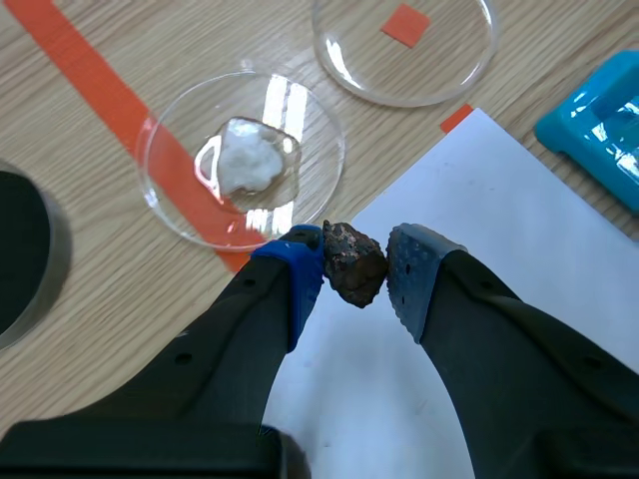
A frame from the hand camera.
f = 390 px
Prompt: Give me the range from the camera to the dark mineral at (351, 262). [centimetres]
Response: 12.4 centimeters

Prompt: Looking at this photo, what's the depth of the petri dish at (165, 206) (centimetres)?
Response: 17.4 centimeters

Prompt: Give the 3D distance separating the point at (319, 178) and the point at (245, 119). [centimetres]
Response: 4.7 centimeters

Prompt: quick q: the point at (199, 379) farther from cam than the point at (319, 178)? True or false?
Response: false

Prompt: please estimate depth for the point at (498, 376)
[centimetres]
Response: 8.7 centimeters

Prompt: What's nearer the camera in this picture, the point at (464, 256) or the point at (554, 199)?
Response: the point at (464, 256)

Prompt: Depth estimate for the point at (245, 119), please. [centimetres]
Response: 18.6 centimeters

